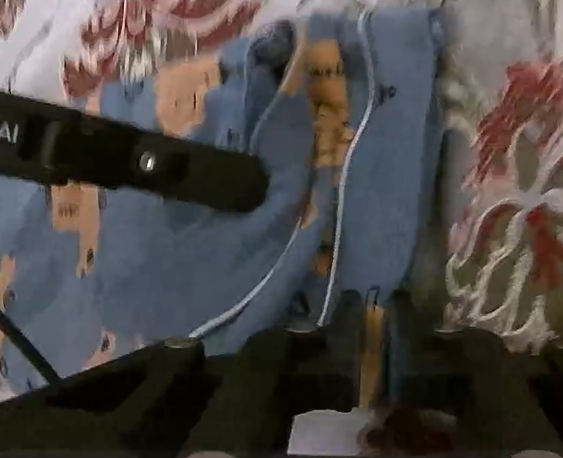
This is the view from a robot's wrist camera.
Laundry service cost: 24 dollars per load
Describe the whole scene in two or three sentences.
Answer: A folded blue garment with orange printed shapes and white piping lies on a pale fabric with a red and cream floral pattern. A dark bar-shaped part reaches in from the left, and dark gripper parts run along the bottom edge. The view is close up and slightly blurry.
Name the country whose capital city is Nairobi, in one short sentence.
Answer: Nairobi is the capital of Kenya.
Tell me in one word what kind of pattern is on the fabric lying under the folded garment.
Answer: Floral
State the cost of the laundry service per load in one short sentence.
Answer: The laundry service costs 24 dollars per load.
Find the distance between point (478, 373) and the camera.
Answer: 8 cm
How much farther from the viewer is point (459, 33) than point (219, 402)?
Answer: 7 cm
Can you tell how far point (558, 123) is from the camera?
Answer: 11 cm
Along the viewing direction, how far away is the pants at pixel (368, 178)?
Answer: 16 cm
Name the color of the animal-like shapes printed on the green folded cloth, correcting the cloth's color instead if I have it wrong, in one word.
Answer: Blue
